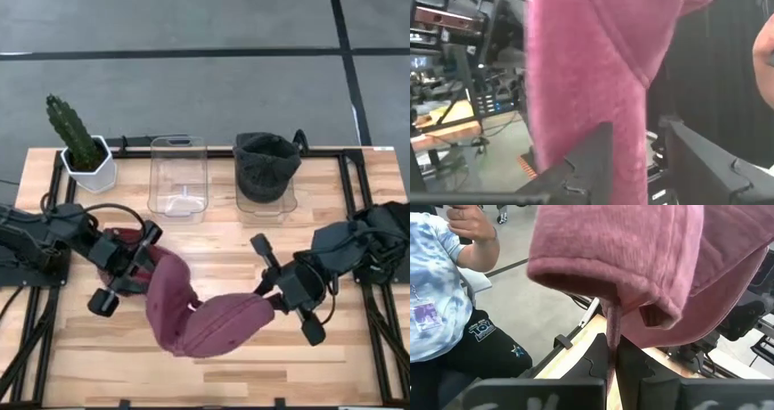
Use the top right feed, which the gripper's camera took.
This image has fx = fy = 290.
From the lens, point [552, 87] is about 4 inches away.
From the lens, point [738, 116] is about 84 inches away.
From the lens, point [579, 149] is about 3 inches away.
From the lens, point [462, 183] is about 101 inches away.
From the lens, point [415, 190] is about 21 inches away.
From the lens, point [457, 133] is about 67 inches away.
